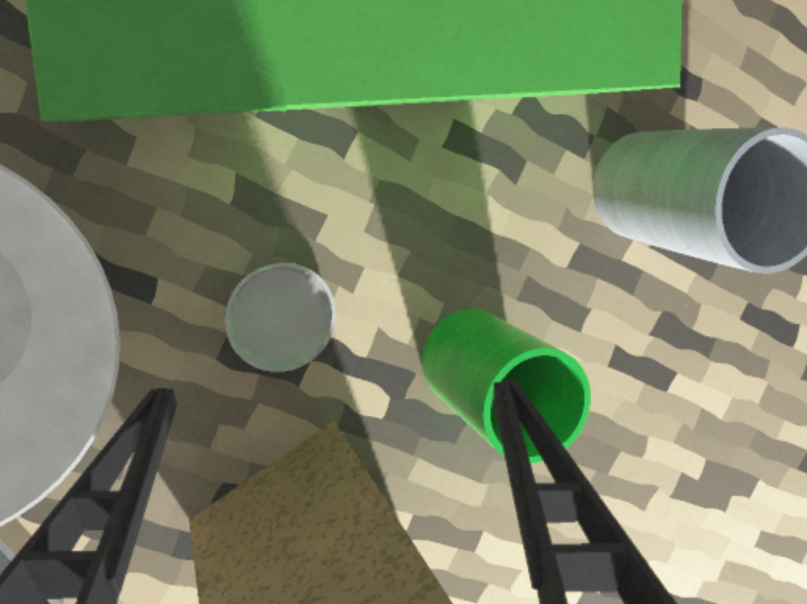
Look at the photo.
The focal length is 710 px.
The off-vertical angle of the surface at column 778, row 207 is 1 degree.
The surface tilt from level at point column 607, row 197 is 87 degrees.
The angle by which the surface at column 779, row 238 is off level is 89 degrees.
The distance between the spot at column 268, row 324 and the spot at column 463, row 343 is 9.3 cm.
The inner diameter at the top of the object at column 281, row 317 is 4.9 cm.
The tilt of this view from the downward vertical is 25 degrees.
